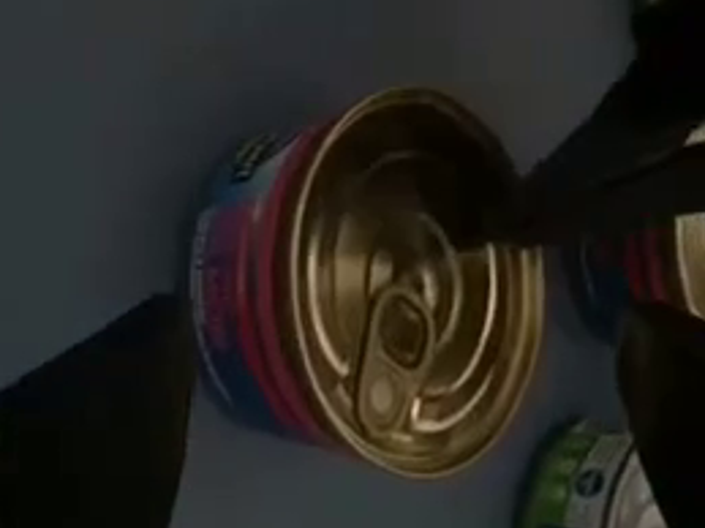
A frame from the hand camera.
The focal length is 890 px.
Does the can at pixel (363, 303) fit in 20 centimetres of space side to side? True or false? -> true
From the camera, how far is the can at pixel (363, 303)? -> 19.5 centimetres
